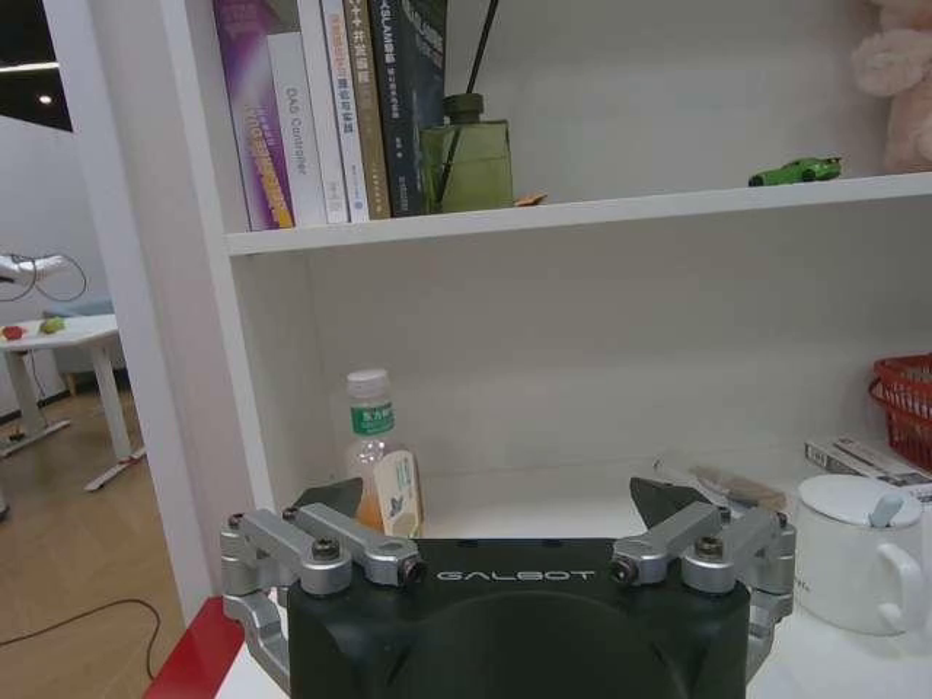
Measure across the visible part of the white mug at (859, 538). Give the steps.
Actual span: about 12.2 cm
Endpoints: (859, 476), (859, 632)
Span in pixels = 632 - 476 = 156 px
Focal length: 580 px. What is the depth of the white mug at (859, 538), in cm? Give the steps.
Distance = focal length * actual span / span in pixels = 580 * 12.2 / 156 = 45.4 cm
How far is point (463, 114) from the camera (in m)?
0.575
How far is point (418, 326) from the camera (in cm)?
74.6
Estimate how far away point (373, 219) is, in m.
0.533
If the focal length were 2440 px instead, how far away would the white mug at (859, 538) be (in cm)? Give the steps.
Distance = focal length * actual span / span in pixels = 2440 * 12.2 / 156 = 190.8 cm
